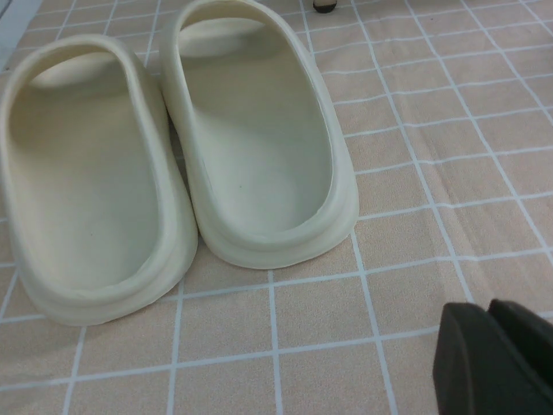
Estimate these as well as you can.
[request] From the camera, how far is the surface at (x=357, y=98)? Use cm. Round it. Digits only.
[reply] 38
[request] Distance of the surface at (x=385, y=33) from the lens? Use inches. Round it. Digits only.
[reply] 18
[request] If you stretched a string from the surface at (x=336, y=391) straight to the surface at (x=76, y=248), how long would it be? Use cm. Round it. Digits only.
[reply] 15
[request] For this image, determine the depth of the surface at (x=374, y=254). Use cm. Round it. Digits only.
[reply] 28
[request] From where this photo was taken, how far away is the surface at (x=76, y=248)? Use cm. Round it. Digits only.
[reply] 28
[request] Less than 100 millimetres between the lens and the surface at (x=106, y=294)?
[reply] nope
